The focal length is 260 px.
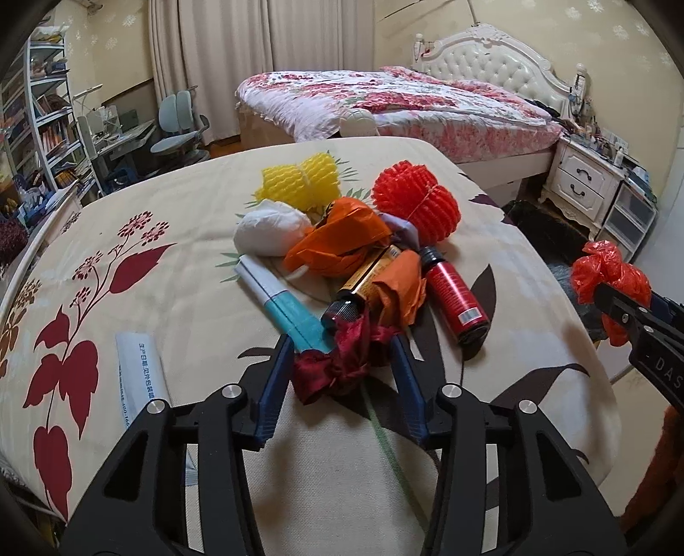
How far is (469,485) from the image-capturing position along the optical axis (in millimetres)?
41

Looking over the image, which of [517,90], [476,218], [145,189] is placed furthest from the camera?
[517,90]

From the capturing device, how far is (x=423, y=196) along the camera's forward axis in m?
0.180

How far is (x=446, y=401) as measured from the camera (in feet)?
0.232

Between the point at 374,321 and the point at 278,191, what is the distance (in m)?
0.135

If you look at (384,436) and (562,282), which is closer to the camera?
(384,436)

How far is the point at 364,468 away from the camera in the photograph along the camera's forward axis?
10.1 centimetres

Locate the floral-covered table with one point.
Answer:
(128, 205)

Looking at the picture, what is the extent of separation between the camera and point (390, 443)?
0.110 metres

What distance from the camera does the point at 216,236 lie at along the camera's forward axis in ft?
0.734

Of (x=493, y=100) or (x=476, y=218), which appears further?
(x=493, y=100)

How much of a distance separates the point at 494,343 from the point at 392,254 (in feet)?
0.293

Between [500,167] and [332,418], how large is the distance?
52.03 inches

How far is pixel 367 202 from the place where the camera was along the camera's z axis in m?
0.253

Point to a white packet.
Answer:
(139, 377)

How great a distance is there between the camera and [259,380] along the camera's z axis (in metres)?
0.085

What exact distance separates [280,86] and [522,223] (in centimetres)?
141.8

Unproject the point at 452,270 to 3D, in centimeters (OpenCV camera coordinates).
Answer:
(7.1, -0.4, 16.1)

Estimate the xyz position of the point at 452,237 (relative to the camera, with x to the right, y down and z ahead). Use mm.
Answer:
(96, -34, 216)

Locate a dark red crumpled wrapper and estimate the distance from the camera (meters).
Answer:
(338,364), 0.116 meters
